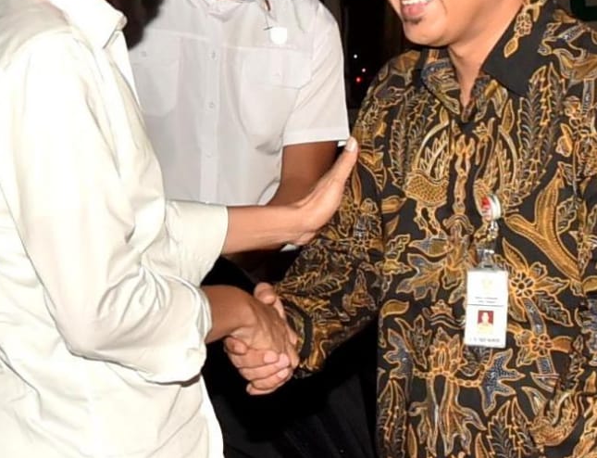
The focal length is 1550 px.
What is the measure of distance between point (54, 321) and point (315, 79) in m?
1.80

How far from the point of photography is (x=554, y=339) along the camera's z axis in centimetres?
200

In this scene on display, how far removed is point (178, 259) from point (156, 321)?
0.56 feet

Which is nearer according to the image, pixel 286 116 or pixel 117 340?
pixel 117 340

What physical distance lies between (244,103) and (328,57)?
23cm

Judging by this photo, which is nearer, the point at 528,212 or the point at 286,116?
the point at 528,212

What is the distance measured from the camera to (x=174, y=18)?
367 cm

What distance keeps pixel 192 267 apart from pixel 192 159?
4.98 ft

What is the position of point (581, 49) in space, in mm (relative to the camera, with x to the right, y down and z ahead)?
(373, -236, 2024)

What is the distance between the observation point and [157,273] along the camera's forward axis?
6.63ft

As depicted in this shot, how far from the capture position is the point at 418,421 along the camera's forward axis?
6.88 feet

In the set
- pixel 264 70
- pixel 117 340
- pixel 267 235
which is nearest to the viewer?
pixel 117 340

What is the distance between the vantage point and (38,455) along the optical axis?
1990mm

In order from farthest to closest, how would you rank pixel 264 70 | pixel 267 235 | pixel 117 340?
pixel 264 70, pixel 267 235, pixel 117 340

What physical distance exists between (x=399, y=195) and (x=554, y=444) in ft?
1.47

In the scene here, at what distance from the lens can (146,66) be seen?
3.66 metres

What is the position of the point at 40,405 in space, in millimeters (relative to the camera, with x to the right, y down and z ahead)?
(-330, 225, 1993)

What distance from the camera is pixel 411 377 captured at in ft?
7.00

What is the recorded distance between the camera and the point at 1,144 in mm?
1891

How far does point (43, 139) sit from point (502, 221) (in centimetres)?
60

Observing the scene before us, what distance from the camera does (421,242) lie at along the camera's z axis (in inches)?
83.5

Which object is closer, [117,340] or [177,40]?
[117,340]

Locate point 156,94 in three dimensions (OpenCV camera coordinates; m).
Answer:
(-0.33, -0.32, 3.66)
